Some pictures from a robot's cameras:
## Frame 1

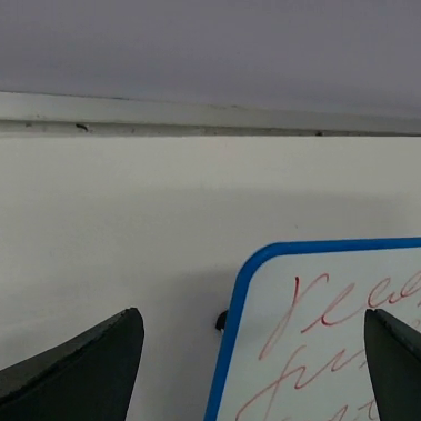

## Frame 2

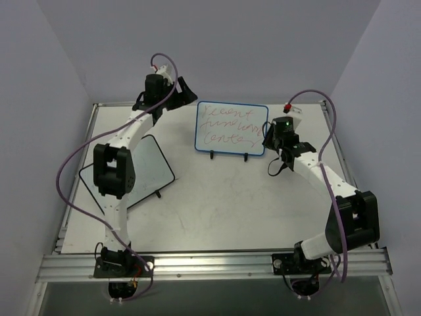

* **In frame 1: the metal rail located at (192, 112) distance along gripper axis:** 27.4 cm
